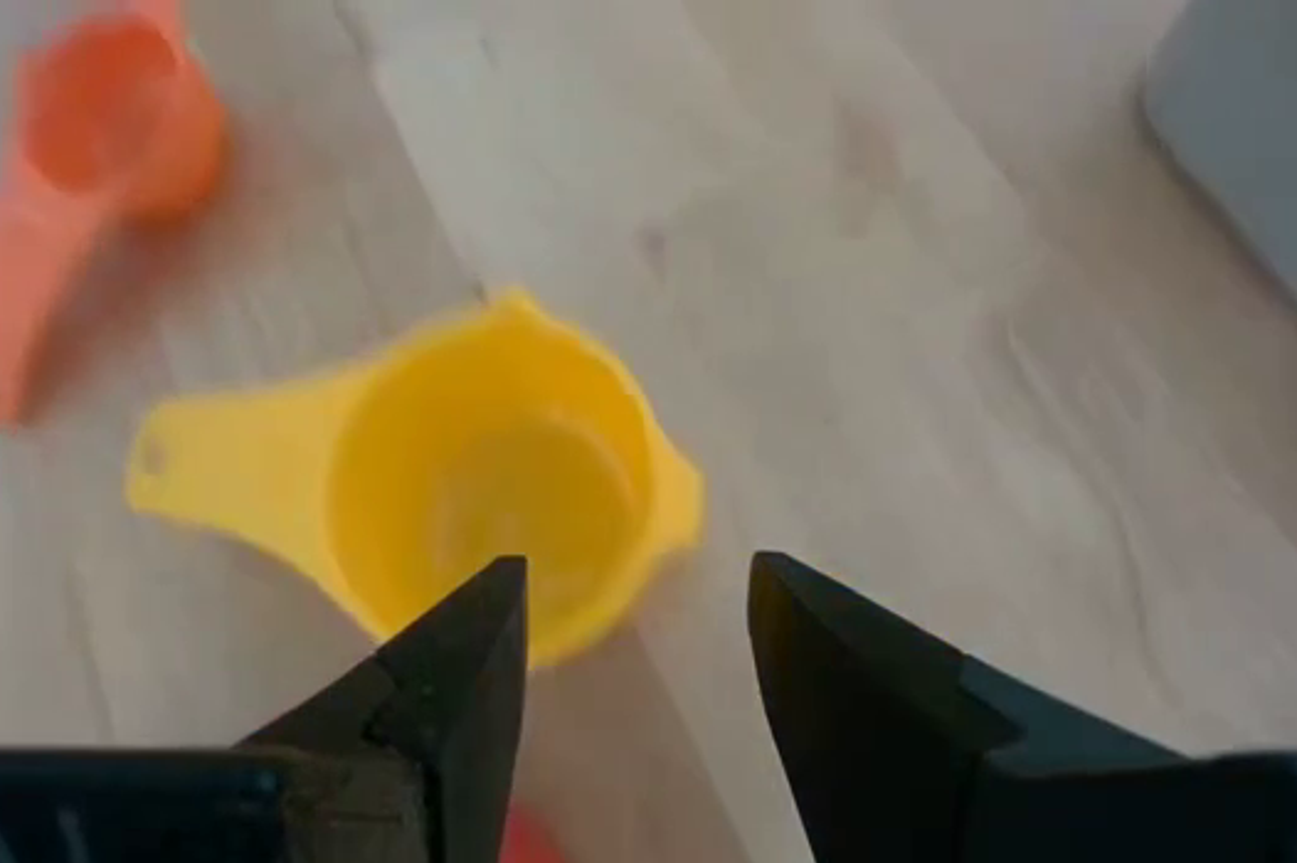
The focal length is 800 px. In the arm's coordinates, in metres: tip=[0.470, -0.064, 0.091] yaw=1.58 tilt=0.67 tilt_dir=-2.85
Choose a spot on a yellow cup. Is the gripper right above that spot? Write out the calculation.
Yellow cup: at (474, 447)
Where the gripper would land: (683, 631)
Offset right in the image ≈ -0.053 m
Offset up in the image ≈ 0.047 m
Image right, in the arm's axes = (cos(yaw), sin(yaw)) = (cos(1.58), sin(1.58)) = (-0.009, 1.000)
Image up, in the arm's axes = (-sin(yaw), cos(yaw)) = (-1.000, -0.009)
Move = offset right * image right + offset up * image up = -0.053 * (-0.009, 1.000) + 0.047 * (-1.000, -0.009) = (-0.047, -0.053) m
New position = tip + move = (0.470, -0.064) + (-0.047, -0.053) = (0.423, -0.117) m
Length of the move = sqrt((-0.047)^2 + (-0.053)^2) = 0.071 m
Lined up (within 0.02 m)? 0.071 >= 0.02, so no
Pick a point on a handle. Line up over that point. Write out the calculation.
Handle: at (43, 220)
Where the gripper would land: (683, 631)
Offset right in the image ≈ -0.175 m
Offset up in the image ≈ 0.114 m
Image right, in the arm's axes = (cos(yaw), sin(yaw)) = (cos(1.58), sin(1.58)) = (-0.009, 1.000)
Image up, in the arm's axes = (-sin(yaw), cos(yaw)) = (-1.000, -0.009)
Move = offset right * image right + offset up * image up = -0.175 * (-0.009, 1.000) + 0.114 * (-1.000, -0.009) = (-0.112, -0.176) m
New position = tip + move = (0.470, -0.064) + (-0.112, -0.176) = (0.358, -0.240) m
Length of the move = sqrt((-0.112)^2 + (-0.176)^2) = 0.209 m
Already lined up (within 0.02 m)? 0.209 >= 0.02, so no
